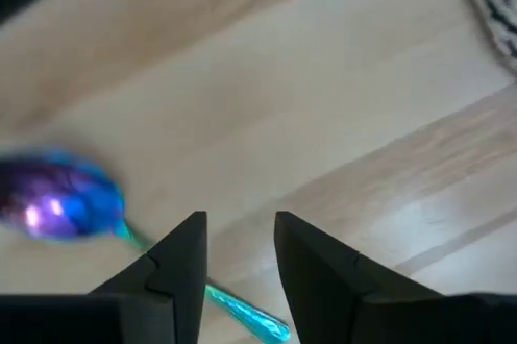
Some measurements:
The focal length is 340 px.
the spoon at (x=76, y=214) left/right of gripper:
Left.
the spoon at (x=76, y=214) along-axis distance ahead of gripper:
3.2cm.
